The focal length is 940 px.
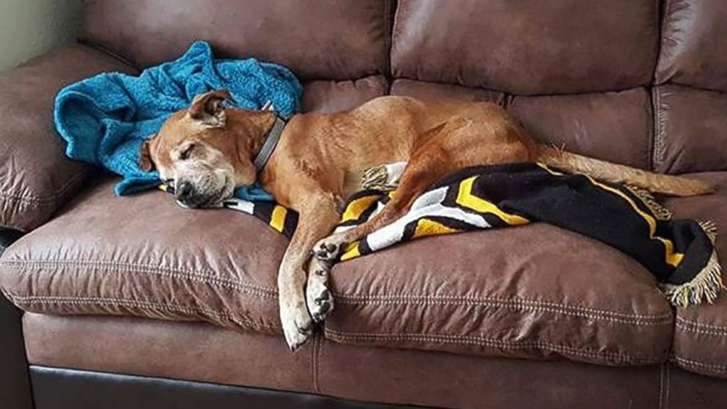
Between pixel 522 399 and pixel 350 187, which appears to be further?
pixel 350 187

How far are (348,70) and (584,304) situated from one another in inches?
44.7

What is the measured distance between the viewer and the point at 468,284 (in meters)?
1.94

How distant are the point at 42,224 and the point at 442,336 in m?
1.01

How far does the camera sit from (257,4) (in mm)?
2707

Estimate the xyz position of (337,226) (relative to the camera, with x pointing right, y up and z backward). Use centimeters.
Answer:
(-6, -5, -224)

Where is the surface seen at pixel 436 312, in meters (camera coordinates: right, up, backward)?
(0.15, -0.22, -1.94)

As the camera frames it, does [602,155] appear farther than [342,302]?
Yes

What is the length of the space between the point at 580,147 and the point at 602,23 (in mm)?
338

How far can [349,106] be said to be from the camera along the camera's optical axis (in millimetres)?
2695

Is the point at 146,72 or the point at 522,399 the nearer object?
the point at 522,399

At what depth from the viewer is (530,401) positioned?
6.61ft

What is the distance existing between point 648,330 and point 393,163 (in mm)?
852

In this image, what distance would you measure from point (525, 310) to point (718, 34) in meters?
1.07

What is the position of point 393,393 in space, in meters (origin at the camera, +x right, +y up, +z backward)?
(0.07, -0.42, -2.07)

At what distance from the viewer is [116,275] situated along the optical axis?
2082 mm

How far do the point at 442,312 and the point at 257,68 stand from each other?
1.04 metres

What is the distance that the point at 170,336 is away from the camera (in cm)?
215

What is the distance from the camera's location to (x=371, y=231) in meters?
2.17

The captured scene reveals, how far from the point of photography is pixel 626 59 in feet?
8.32

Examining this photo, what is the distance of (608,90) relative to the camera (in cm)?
260
